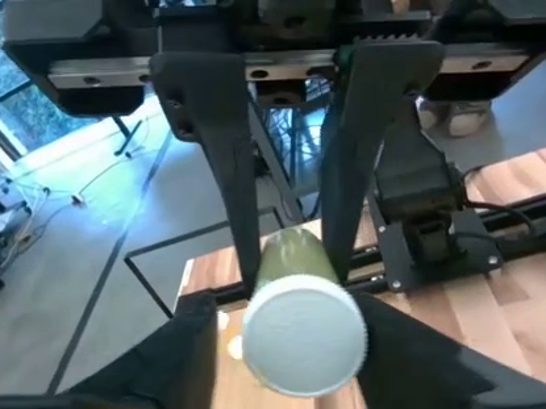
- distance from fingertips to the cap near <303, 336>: 0.024 m.
